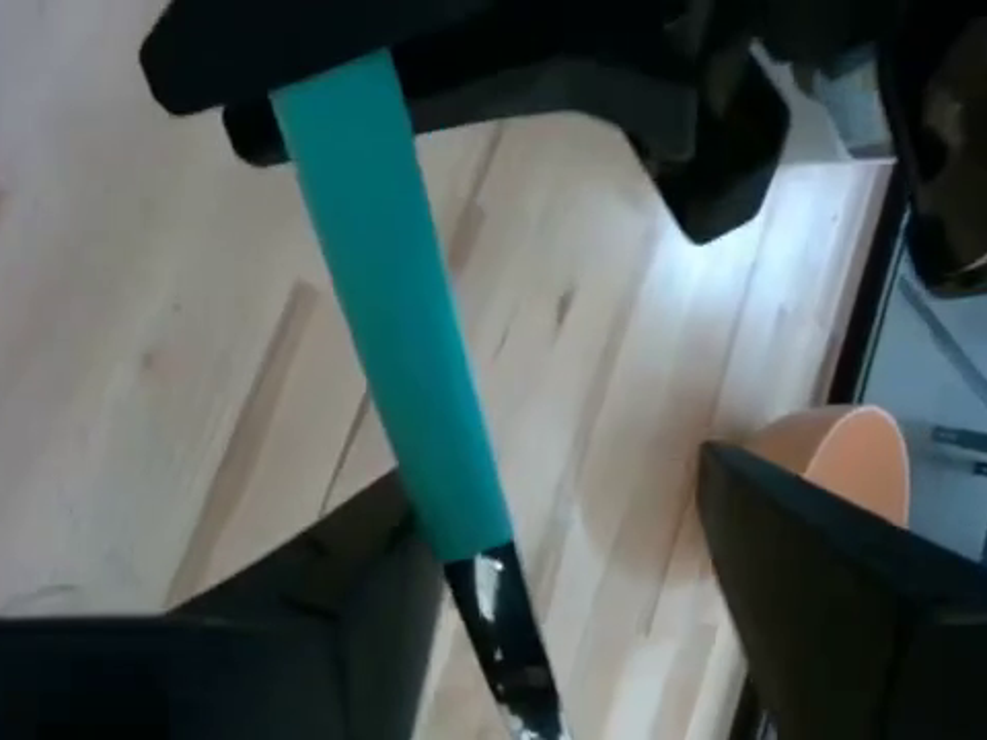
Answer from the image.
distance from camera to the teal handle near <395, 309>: 75 mm
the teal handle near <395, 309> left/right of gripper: left
